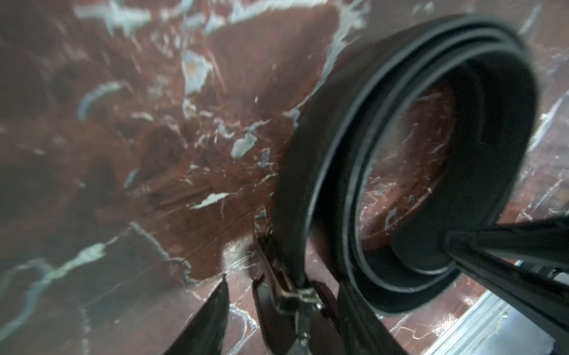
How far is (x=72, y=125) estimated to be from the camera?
67 millimetres

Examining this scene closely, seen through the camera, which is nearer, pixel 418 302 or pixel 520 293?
pixel 520 293

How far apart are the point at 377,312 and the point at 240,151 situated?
0.362ft

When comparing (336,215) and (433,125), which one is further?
(433,125)

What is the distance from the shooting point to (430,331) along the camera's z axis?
0.228 metres

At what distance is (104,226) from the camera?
0.079 meters

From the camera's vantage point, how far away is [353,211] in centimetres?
8.1

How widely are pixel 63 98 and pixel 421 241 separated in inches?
7.60

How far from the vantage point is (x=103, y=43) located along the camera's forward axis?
64 mm

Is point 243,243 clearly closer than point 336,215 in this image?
No

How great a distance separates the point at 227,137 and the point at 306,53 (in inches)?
1.97

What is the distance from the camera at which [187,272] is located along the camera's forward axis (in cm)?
9.7

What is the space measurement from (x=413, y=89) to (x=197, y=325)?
109mm

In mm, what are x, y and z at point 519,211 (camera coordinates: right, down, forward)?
(267, 37, 226)

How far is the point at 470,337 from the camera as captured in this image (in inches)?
10.95

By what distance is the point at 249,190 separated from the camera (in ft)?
0.320

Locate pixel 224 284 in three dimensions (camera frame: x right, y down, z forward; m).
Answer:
(-0.027, 0.046, 0.090)
